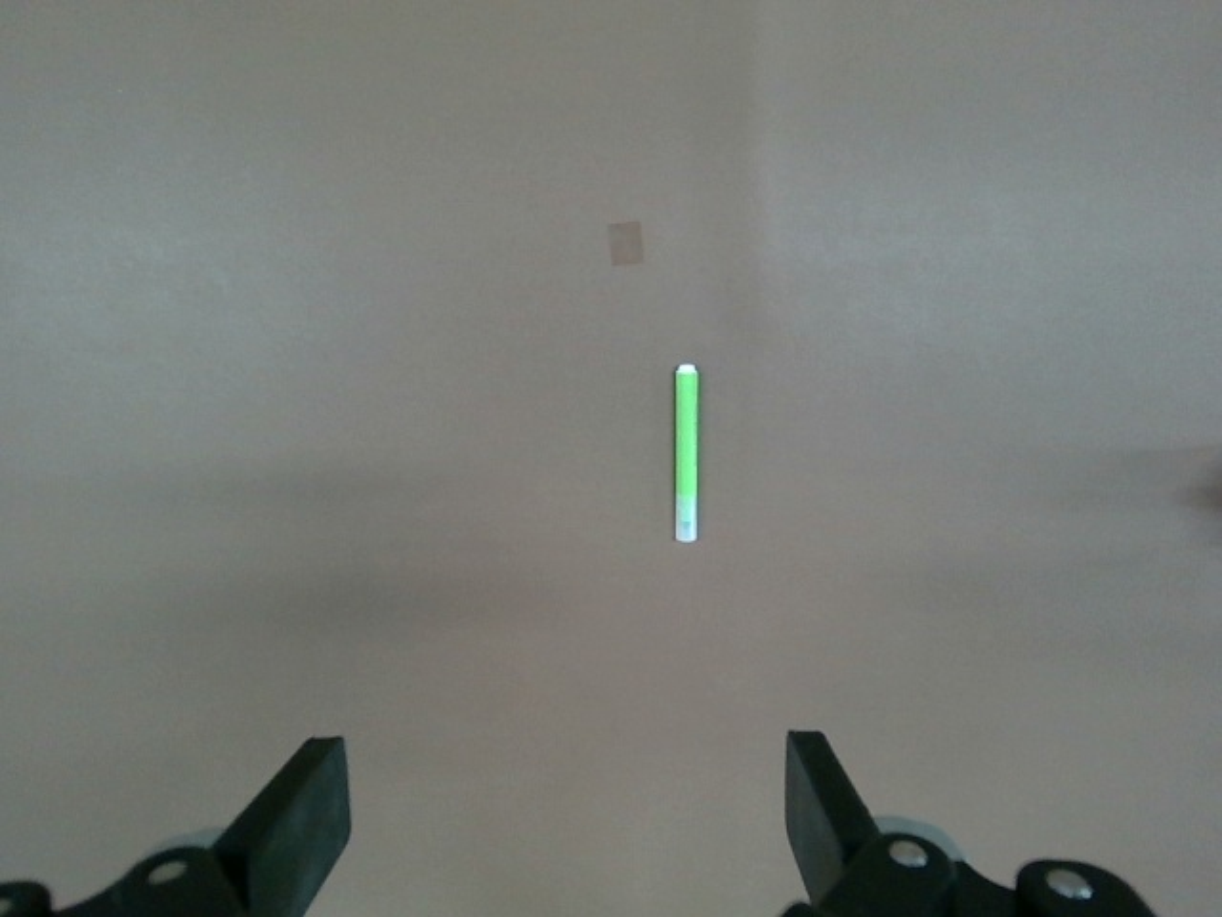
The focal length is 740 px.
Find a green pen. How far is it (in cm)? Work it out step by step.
Location: (684, 377)
Edges: (686, 363), (686, 541)
Span in pixels = 541 - 363 = 178 px
Real span ~ 13.4 cm
Depth = focal length * real span / span in pixels = 740 * 13.4 / 178 = 55.7 cm
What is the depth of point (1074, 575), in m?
0.574
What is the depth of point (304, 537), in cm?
56.4
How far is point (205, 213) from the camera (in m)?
0.528
